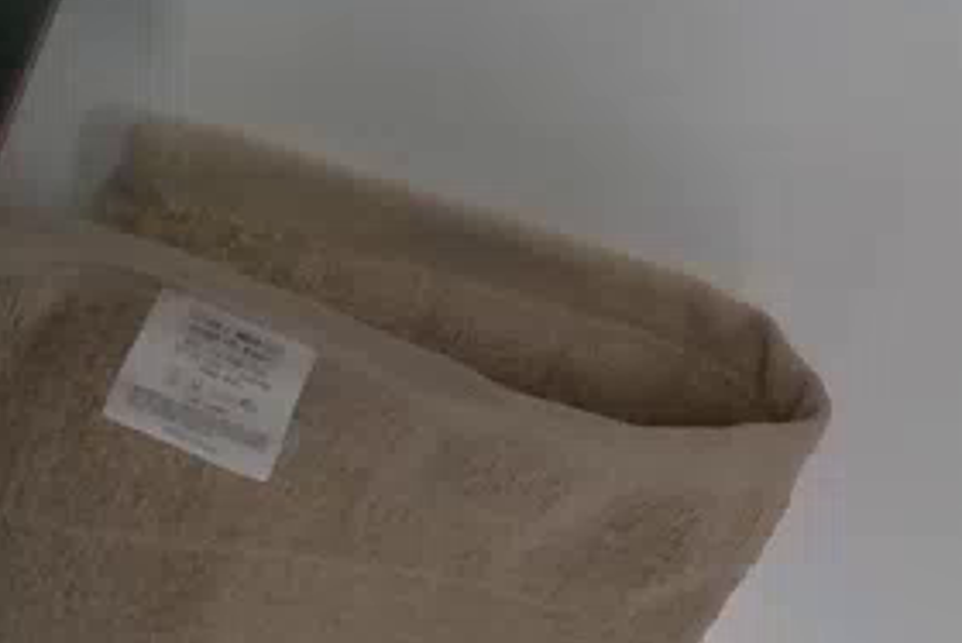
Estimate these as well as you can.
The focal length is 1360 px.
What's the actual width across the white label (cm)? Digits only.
3.1
